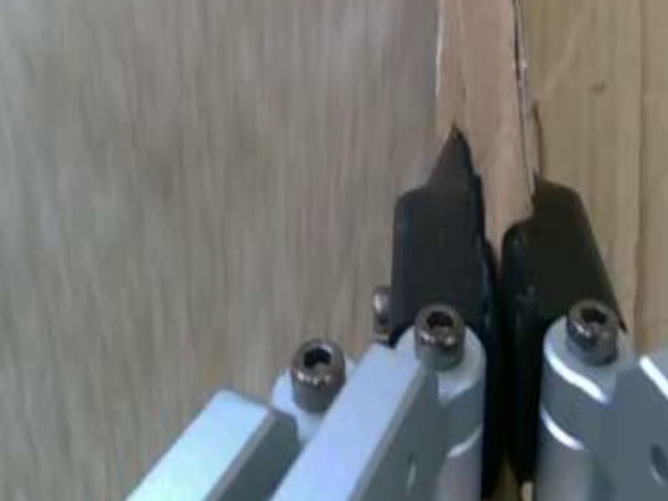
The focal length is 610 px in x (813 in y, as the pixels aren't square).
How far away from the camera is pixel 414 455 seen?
0.266ft

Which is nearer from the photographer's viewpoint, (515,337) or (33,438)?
(515,337)

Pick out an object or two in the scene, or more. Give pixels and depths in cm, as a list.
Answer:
- cardboard [585, 39]: 14.2 cm

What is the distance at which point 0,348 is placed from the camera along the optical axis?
0.594 feet

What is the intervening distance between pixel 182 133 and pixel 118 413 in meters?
0.061

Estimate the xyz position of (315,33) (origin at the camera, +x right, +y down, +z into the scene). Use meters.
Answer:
(-0.006, -0.052, 0.192)

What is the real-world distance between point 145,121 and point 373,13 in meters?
0.074

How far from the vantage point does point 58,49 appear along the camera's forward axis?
0.643ft

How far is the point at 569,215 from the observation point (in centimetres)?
11.2

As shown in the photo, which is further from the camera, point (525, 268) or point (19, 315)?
point (19, 315)

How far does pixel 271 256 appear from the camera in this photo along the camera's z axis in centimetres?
18.1

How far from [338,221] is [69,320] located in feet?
0.250

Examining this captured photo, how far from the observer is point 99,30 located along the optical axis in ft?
0.644

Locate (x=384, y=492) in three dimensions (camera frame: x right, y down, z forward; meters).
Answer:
(0.006, 0.021, 0.074)

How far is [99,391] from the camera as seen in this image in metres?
0.177

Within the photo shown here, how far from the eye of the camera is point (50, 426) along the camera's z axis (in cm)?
17.6

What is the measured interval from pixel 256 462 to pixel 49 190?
0.443 feet
